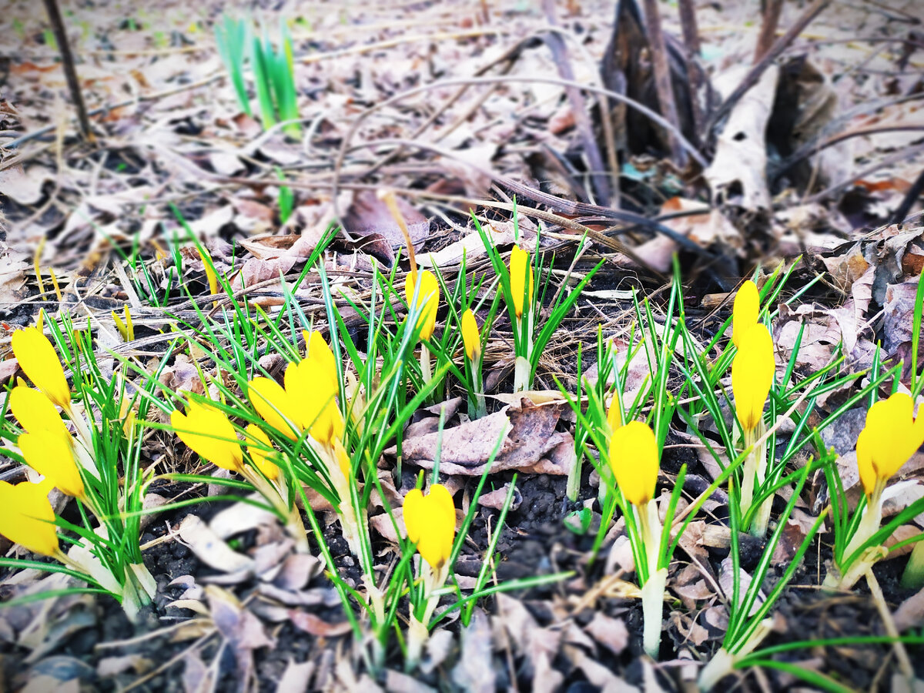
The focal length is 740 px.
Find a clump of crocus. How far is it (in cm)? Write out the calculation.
Pixel: (752, 396)
Endpoints: (748, 282), (756, 535)
Size in the image = sqrt((756 - 748)^2 + (535 - 282)^2) = 253 px
Physical size: about 9.0 cm
Distance from the camera = focal length * physical size / size in the image = 740 * 9.0 / 253 = 26.3 cm
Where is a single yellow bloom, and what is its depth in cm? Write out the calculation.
Pixel: (752, 375)
Endpoints: (745, 430), (758, 323)
Size in the image = sqrt((758 - 745)^2 + (430 - 323)^2) = 108 px
Physical size: about 3.7 cm
Distance from the camera = focal length * physical size / size in the image = 740 * 3.7 / 108 = 25.4 cm
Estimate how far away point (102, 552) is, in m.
0.267
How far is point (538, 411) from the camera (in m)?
0.347
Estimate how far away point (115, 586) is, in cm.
27.3
